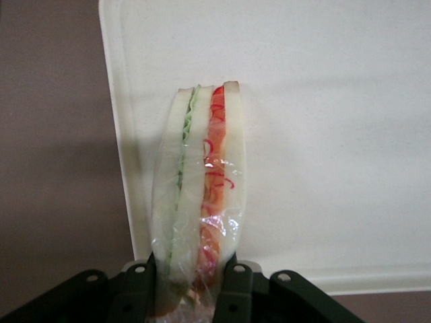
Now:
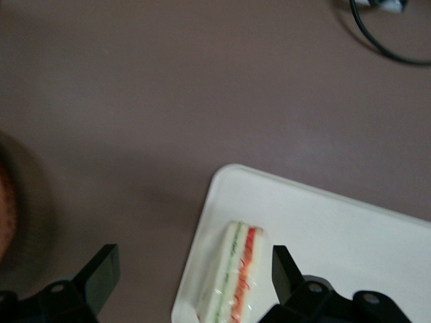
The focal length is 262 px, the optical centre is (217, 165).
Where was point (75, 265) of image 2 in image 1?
out of view
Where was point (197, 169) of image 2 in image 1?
[74, 15]
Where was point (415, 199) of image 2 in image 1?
out of view
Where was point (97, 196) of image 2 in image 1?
out of view
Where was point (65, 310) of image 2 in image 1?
on the gripper
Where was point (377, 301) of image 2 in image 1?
on the gripper
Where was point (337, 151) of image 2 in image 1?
out of view
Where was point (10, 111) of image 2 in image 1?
out of view
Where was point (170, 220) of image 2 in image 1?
[71, 130]
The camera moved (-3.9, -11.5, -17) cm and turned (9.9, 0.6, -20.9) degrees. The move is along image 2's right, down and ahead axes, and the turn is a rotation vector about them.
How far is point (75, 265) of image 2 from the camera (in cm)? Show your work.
Match in image 1: out of view, so can't triangulate
Depth ≈ 39.2 cm
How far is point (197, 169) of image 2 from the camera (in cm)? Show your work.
Match in image 1: (74, 15)
Lens distortion: small
With the camera's turn undone = (74, 15) rotated by (-9.9, -0.6, 20.9) degrees = (134, 32)
Disparity in y = 32 - 169 = -137 px
Pixels from centre = 32 - 165 = -133 px
Depth = (focal length * move down - pixels from centre * move ahead) / disparity = (262 * (-11.5) - (-133) * (-17)) / (-137) = (-3013 - 2261) / (-137) = -5274 / (-137) = 38.5 cm
